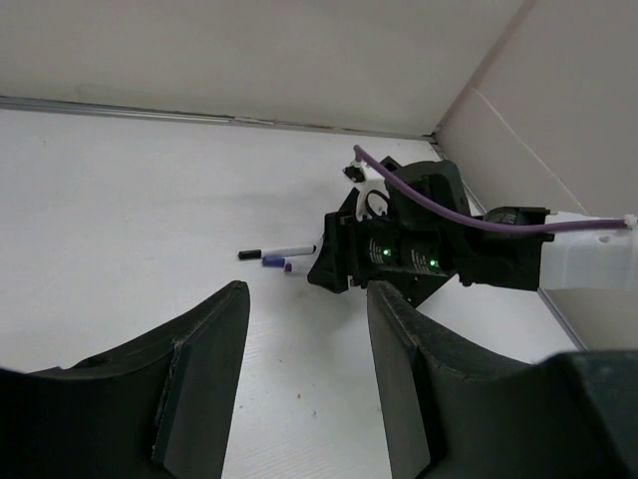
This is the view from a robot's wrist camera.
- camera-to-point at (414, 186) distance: 374 mm
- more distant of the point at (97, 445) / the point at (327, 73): the point at (327, 73)
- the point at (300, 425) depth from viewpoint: 438 mm
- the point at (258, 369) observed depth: 459 mm
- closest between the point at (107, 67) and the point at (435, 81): the point at (107, 67)
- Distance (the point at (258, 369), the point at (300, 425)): 79 mm
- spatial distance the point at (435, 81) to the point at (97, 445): 956 mm
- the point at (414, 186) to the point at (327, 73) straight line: 469 mm
